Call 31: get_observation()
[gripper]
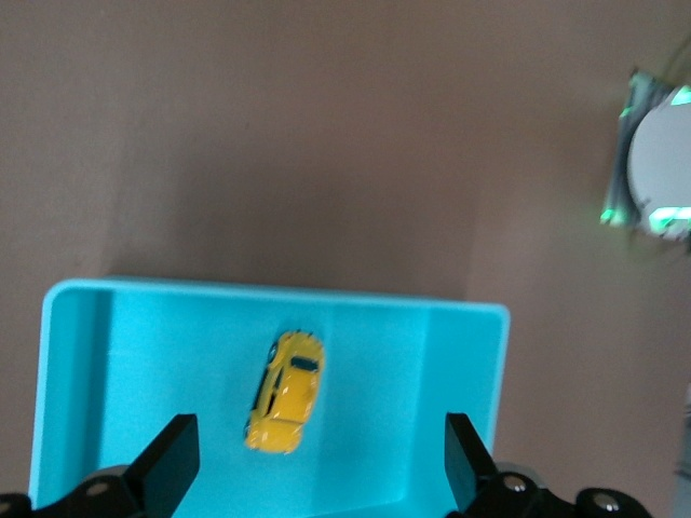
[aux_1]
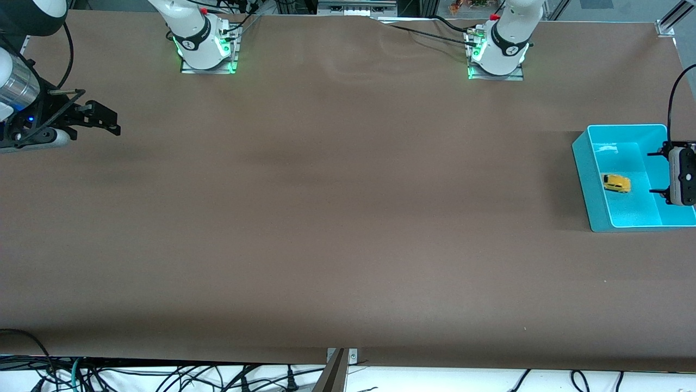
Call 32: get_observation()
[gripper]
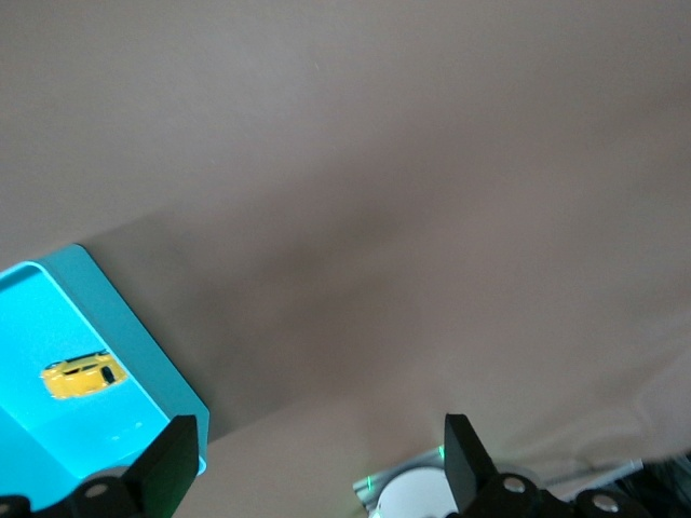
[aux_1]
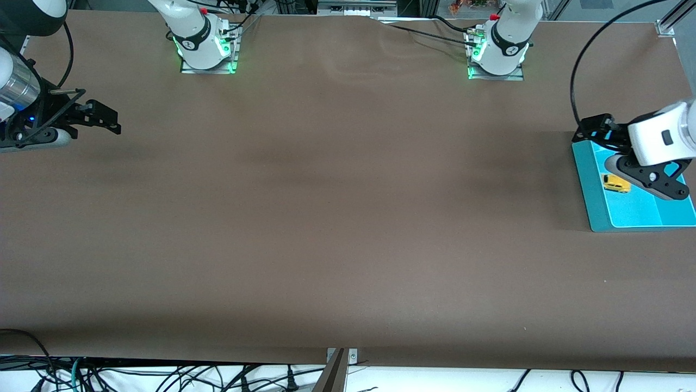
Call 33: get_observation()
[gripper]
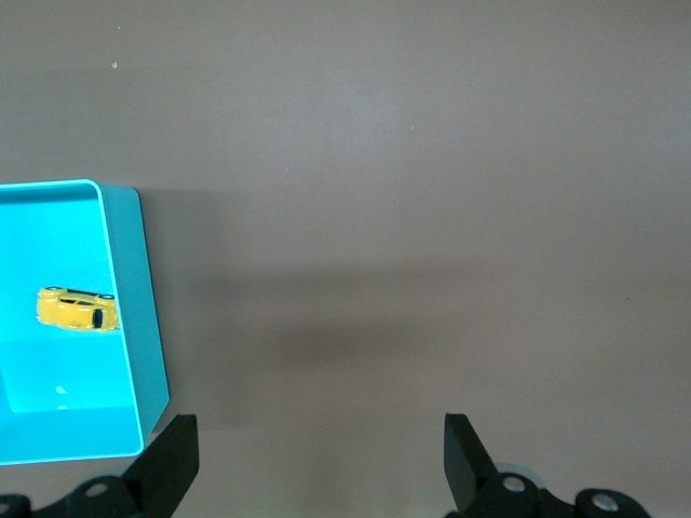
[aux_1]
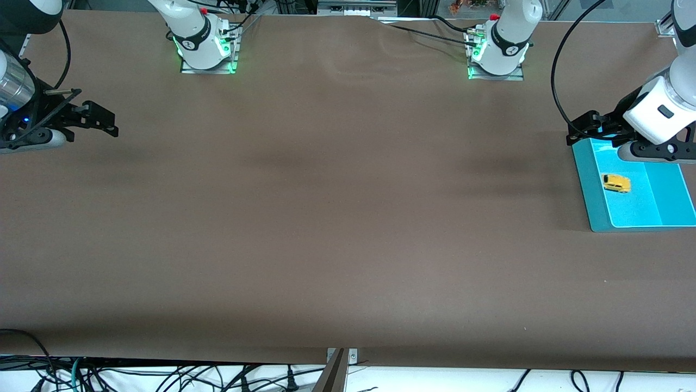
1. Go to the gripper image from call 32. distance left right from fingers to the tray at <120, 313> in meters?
0.271 to the left
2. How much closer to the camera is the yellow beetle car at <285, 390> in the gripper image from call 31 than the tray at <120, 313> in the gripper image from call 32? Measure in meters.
0.173
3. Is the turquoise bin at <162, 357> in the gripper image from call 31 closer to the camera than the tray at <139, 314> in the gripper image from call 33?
yes
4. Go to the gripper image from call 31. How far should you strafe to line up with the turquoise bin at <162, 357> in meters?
0.139 to the left
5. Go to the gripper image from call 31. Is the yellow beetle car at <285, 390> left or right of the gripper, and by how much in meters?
0.041 to the left
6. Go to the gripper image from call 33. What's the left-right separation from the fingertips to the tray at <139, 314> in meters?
0.244 to the left
